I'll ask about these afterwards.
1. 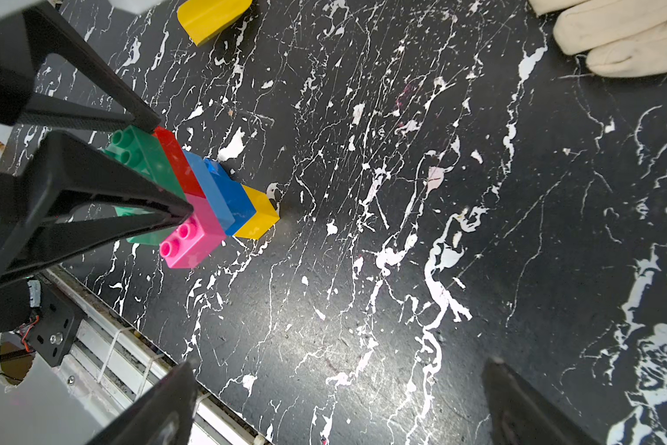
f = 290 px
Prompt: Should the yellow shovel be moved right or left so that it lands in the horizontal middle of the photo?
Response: Right.

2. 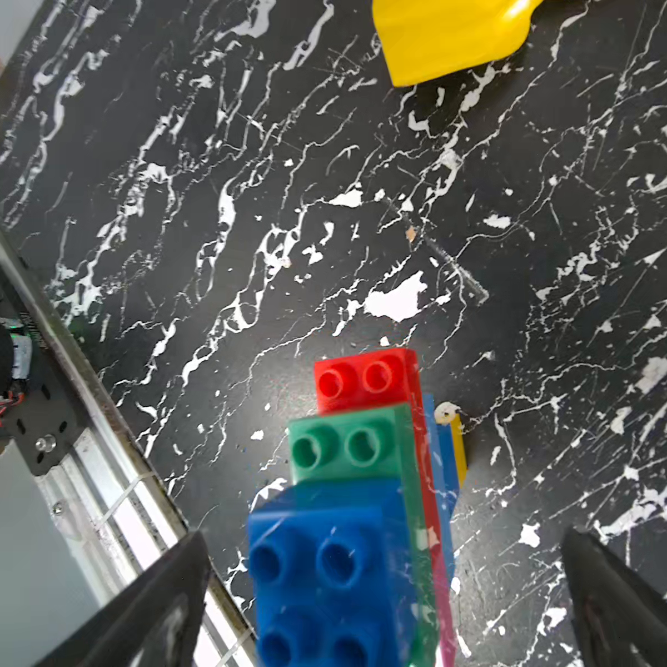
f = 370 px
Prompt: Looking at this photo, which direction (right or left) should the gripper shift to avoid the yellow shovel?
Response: Left.

